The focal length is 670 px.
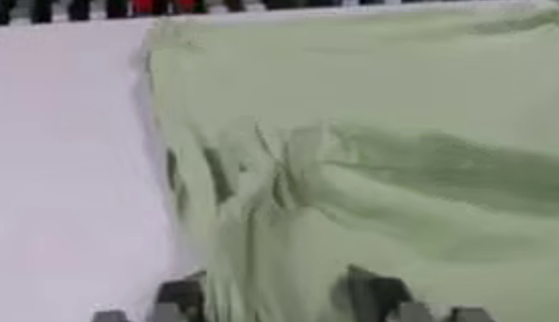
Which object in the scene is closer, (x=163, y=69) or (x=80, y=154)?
(x=80, y=154)

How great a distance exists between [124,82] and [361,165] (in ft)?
0.532

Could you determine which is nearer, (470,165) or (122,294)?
(122,294)

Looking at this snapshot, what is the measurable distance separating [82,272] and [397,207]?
12.9 centimetres

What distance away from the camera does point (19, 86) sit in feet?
1.283

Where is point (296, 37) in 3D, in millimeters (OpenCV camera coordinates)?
(11, -83, 449)

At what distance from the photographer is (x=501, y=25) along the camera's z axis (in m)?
0.476

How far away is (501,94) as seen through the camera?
0.399 meters

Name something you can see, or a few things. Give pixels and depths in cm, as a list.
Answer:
- shirt (541, 181): 31.1 cm

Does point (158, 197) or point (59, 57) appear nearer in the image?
point (158, 197)

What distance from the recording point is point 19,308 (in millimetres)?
233

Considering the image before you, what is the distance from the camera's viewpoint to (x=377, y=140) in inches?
12.76

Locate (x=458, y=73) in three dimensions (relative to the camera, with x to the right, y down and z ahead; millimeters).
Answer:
(110, -54, 420)

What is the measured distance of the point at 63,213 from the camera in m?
0.283

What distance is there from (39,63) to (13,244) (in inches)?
7.56

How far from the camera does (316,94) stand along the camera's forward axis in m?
0.388

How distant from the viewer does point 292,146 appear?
12.69 inches

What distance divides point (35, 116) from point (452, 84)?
244mm
